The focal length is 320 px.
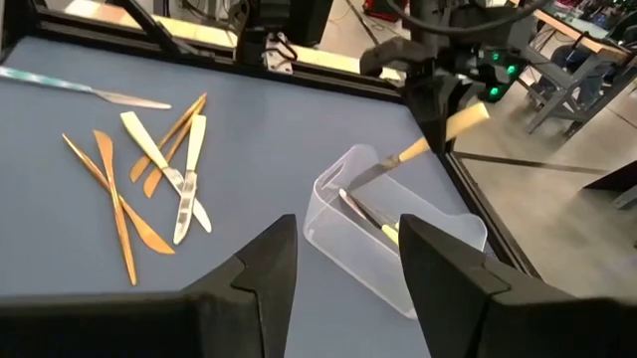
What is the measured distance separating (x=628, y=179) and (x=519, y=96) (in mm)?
1416

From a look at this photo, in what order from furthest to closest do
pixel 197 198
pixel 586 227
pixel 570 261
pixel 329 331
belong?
1. pixel 586 227
2. pixel 570 261
3. pixel 197 198
4. pixel 329 331

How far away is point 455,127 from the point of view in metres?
0.330

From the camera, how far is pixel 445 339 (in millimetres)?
75

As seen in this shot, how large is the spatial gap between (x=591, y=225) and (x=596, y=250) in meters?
0.263

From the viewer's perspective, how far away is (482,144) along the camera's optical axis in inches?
101.92

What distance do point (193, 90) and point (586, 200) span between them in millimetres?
2985

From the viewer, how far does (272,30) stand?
599 mm

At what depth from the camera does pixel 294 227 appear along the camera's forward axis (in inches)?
3.81

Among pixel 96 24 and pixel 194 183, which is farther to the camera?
pixel 96 24

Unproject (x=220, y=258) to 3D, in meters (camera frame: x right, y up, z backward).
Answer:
(-0.106, -0.089, -0.354)

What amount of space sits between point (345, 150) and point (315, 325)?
1.004ft

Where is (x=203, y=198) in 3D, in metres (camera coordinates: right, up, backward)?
(-0.142, -0.026, -0.404)

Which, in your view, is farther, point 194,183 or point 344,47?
point 344,47

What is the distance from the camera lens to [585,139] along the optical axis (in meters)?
3.295

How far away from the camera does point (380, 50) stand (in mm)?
286

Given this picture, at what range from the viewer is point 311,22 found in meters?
2.620
